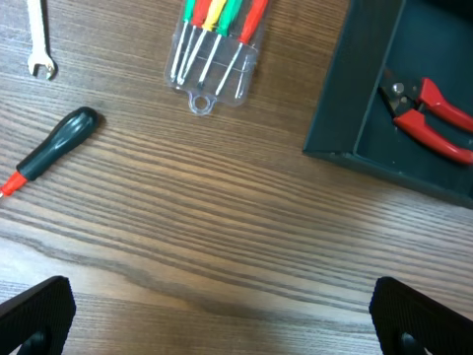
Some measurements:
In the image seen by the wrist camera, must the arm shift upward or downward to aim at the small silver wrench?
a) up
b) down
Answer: a
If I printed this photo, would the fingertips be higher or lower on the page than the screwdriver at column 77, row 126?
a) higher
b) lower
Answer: b
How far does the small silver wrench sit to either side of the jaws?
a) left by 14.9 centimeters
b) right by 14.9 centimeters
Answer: a
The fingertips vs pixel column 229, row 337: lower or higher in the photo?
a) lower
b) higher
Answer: b
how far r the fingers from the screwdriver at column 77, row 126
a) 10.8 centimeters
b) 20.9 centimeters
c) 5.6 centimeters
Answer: b
